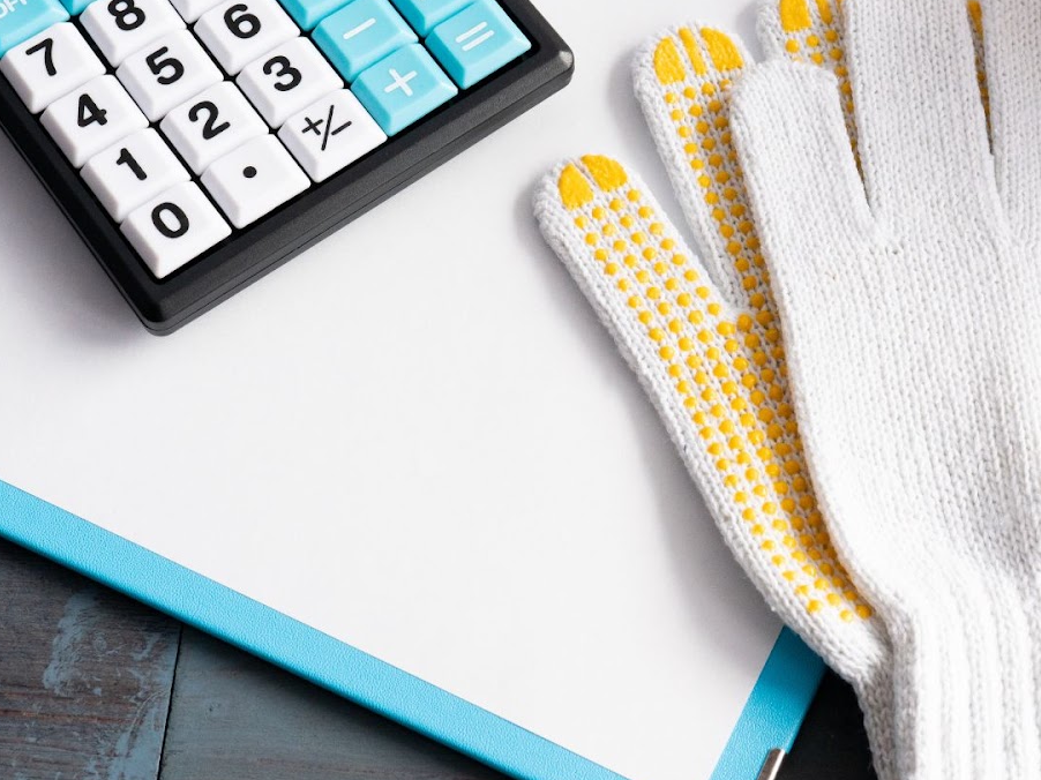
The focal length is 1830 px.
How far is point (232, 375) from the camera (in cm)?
38.7
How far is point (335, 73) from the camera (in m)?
0.39
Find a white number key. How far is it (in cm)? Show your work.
Location: (174, 229)
Edges: (134, 248), (216, 208)
Size in the image = √((216 − 134)² + (248 − 208)²) = 91 px
Actual size ≈ 1.8 cm
Depth = focal length × actual size / size in the image = 1830 × 1.8 / 91 = 36.2 cm
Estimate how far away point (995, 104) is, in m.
0.40
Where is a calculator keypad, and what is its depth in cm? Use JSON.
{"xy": [241, 35], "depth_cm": 38.8}
